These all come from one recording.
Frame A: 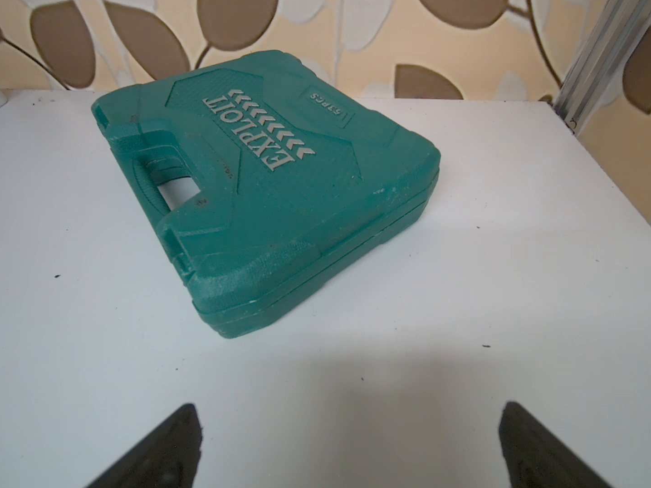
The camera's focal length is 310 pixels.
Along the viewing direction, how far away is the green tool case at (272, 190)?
I'd say 197 millimetres.

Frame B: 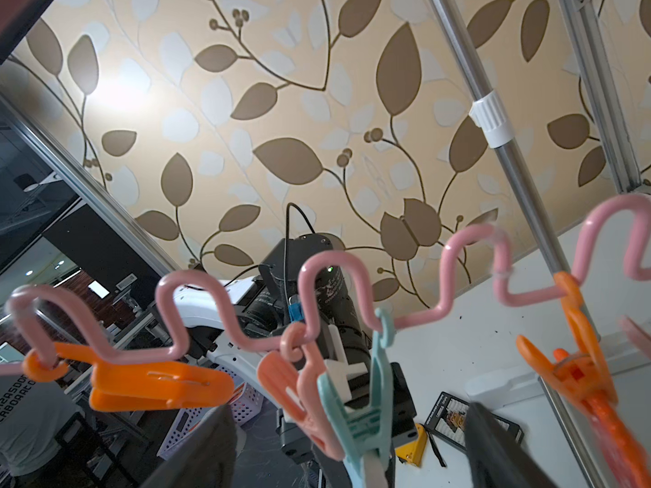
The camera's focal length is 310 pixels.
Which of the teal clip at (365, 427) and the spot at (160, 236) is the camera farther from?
That's the spot at (160, 236).

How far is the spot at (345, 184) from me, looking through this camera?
Estimated at 720 millimetres.

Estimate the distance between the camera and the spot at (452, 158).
I'd say 676 millimetres.

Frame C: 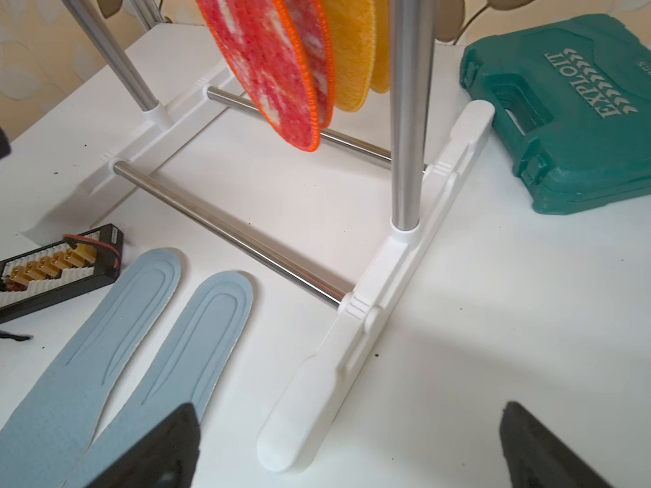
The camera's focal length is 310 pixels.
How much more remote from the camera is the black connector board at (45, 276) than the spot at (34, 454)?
I'd say 83 millimetres.

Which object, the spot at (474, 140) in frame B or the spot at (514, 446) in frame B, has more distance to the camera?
It's the spot at (474, 140) in frame B.

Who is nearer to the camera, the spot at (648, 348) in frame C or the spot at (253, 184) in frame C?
The spot at (648, 348) in frame C sits closer.

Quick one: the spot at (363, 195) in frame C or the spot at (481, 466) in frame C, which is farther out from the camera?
It's the spot at (363, 195) in frame C.

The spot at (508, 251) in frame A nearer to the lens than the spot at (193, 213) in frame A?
No.

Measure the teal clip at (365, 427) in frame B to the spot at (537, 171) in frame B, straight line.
About 761 millimetres apart.

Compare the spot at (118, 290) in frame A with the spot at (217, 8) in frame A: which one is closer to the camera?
The spot at (118, 290) in frame A.

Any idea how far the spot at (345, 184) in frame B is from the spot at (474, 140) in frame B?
Approximately 301 millimetres.

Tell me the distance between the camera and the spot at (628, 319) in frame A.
The camera is 190 millimetres from the spot at (628, 319) in frame A.

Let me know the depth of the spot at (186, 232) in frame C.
That's 376 millimetres.

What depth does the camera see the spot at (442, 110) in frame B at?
Roughly 641 millimetres.

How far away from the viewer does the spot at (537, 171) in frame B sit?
Close to 668 millimetres.

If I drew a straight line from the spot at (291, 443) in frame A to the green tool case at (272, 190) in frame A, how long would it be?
Around 135 millimetres, point to point.

